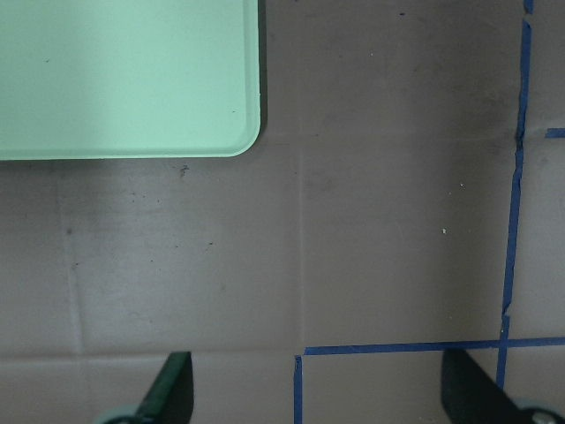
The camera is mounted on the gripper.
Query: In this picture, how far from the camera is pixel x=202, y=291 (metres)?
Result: That's 0.449 m.
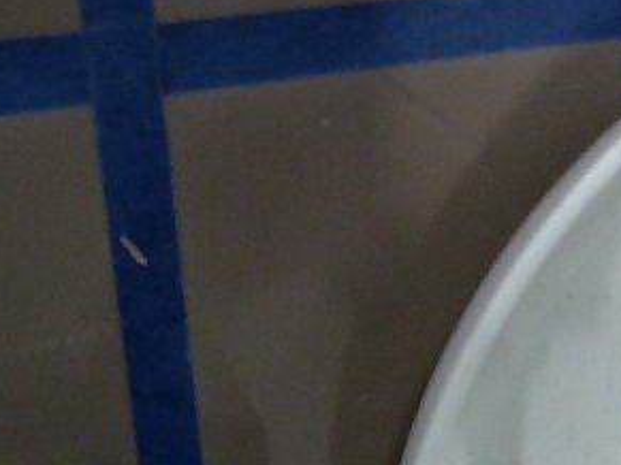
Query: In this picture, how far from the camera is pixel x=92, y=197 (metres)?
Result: That's 0.144 m.
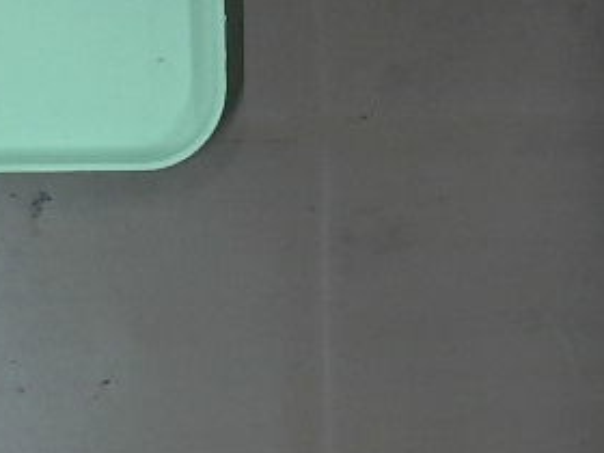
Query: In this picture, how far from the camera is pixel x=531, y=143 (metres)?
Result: That's 0.433 m.
